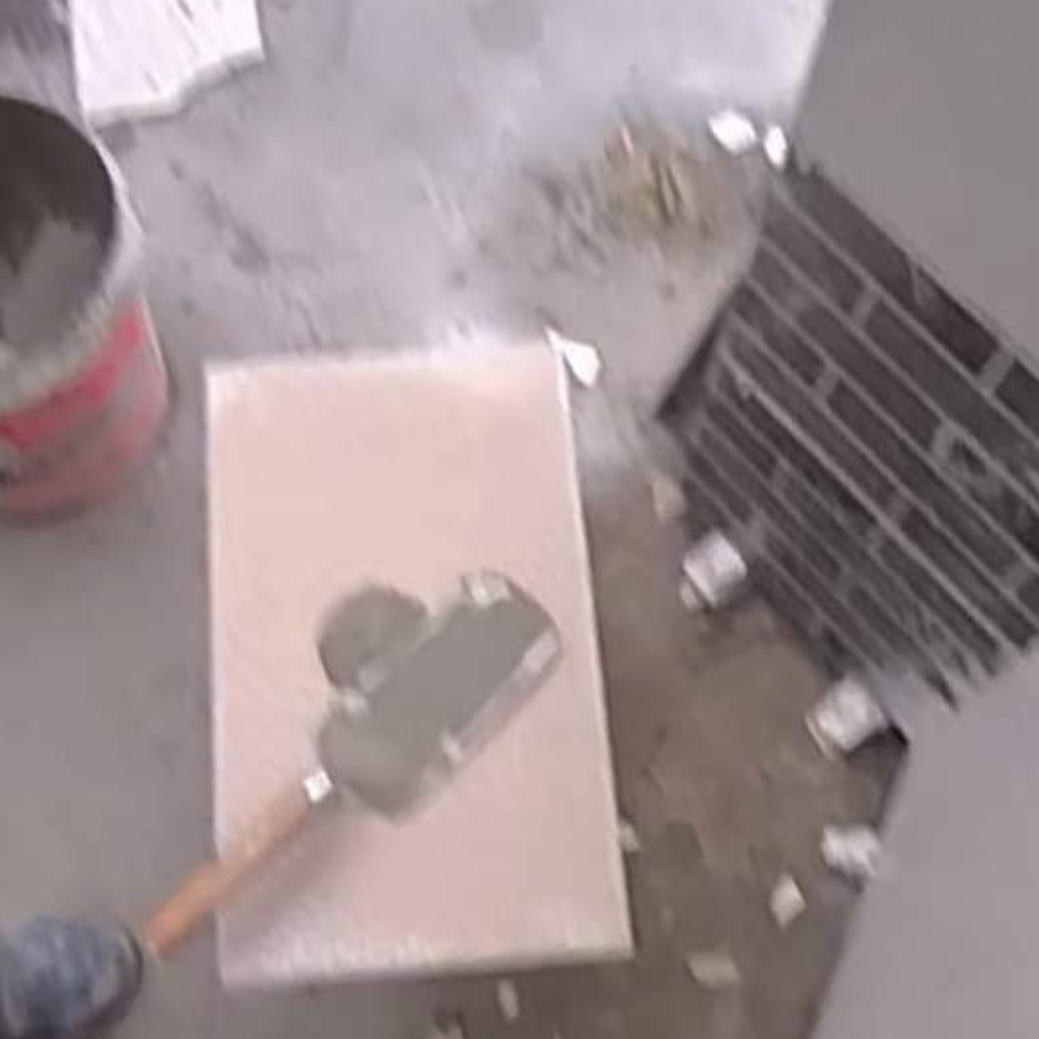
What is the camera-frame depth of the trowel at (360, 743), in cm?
111.2
